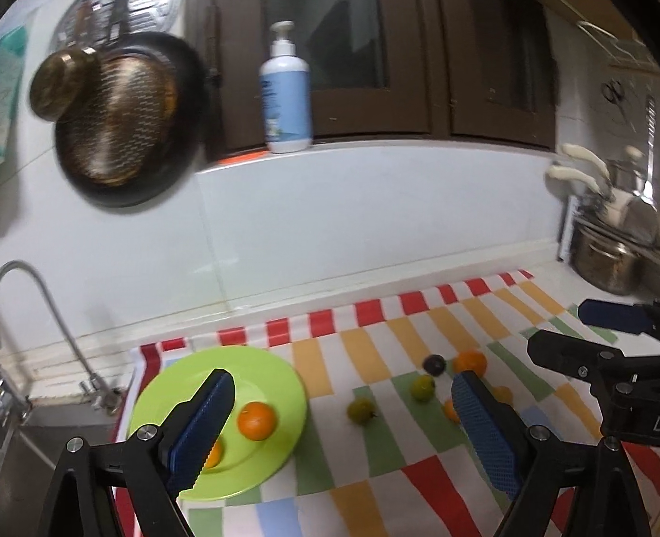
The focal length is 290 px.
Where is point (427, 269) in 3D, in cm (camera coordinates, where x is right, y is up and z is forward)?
(15.8, -0.1, 45.6)

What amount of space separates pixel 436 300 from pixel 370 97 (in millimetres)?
339

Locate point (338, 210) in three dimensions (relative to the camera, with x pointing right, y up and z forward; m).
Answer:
(0.011, 0.078, 0.389)

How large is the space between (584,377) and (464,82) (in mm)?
523

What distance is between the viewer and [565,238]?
0.500 meters

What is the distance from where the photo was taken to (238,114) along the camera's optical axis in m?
0.359

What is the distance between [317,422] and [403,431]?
0.294 feet

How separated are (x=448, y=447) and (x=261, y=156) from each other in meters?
0.396

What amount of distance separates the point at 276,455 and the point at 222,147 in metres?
0.388

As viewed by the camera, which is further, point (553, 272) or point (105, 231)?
point (553, 272)

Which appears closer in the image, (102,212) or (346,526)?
(346,526)

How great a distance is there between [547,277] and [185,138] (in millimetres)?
652

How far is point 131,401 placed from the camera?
11.86 inches

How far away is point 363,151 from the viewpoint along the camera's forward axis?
1.189 ft

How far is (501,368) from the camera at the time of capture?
30.1 centimetres

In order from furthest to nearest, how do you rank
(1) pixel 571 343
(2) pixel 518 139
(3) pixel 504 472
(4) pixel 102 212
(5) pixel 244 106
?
(2) pixel 518 139
(5) pixel 244 106
(4) pixel 102 212
(1) pixel 571 343
(3) pixel 504 472

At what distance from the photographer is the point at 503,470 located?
0.183ft

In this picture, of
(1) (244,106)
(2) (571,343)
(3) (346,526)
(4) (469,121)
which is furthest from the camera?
(4) (469,121)

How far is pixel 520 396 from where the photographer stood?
0.844 feet

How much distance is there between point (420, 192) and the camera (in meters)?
0.408

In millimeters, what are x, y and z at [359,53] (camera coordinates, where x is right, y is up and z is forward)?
(41, 342, 370)

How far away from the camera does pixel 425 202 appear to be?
0.417 meters

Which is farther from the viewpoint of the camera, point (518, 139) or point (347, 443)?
point (518, 139)
